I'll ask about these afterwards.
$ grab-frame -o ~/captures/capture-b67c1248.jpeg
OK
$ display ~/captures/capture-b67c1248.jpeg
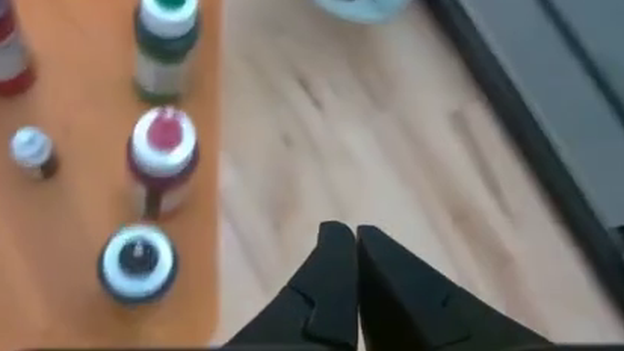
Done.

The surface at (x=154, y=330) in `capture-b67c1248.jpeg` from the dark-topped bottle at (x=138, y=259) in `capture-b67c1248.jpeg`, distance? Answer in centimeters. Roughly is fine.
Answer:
10 centimetres.
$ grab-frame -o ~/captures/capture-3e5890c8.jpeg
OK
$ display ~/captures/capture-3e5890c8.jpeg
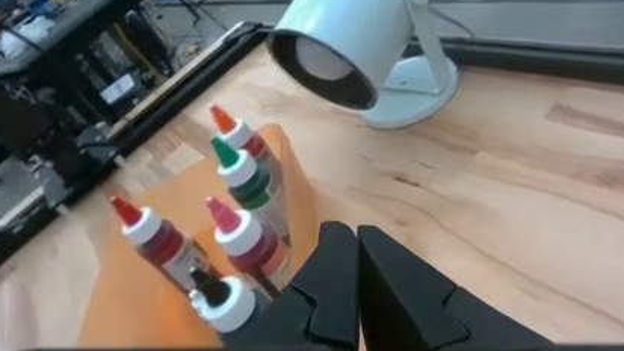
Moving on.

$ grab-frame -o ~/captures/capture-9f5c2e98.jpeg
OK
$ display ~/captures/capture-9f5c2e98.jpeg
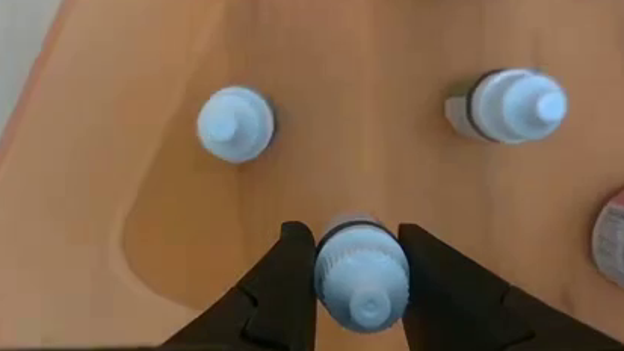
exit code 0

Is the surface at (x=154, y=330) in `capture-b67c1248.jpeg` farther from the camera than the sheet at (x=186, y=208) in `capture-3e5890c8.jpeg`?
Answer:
Nope.
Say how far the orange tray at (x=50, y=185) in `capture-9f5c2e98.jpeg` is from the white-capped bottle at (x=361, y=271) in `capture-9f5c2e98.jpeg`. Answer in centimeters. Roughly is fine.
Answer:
11 centimetres.
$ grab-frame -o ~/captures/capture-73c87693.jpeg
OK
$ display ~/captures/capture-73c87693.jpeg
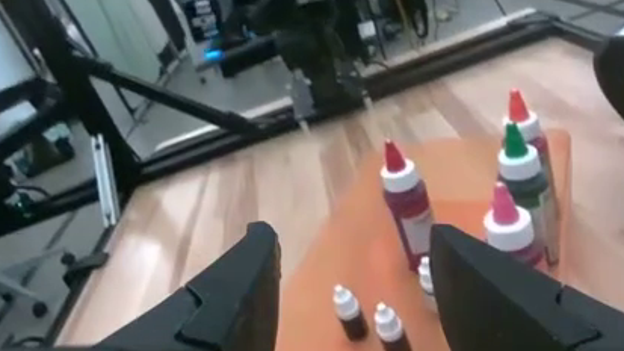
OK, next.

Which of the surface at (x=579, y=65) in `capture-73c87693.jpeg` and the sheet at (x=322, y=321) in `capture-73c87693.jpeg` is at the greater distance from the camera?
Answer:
The surface at (x=579, y=65) in `capture-73c87693.jpeg`.
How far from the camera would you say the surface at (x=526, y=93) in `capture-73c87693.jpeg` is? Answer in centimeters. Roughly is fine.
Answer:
64 centimetres.
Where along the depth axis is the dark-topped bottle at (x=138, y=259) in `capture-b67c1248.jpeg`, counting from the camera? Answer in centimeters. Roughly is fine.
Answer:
20 centimetres.
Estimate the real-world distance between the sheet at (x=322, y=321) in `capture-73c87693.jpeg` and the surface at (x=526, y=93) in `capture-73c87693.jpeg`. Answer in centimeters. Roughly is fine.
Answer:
43 centimetres.
